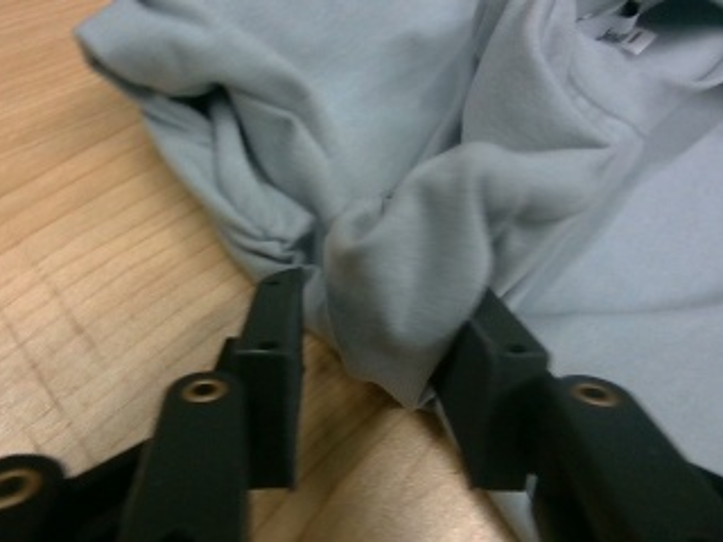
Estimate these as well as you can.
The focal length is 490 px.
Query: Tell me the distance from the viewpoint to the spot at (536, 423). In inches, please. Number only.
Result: 2.9
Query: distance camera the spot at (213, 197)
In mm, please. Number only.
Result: 103
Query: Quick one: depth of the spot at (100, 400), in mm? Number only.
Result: 105
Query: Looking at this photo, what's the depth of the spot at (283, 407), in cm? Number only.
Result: 7.3
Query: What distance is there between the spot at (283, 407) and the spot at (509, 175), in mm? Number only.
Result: 52
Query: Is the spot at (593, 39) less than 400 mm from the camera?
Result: yes
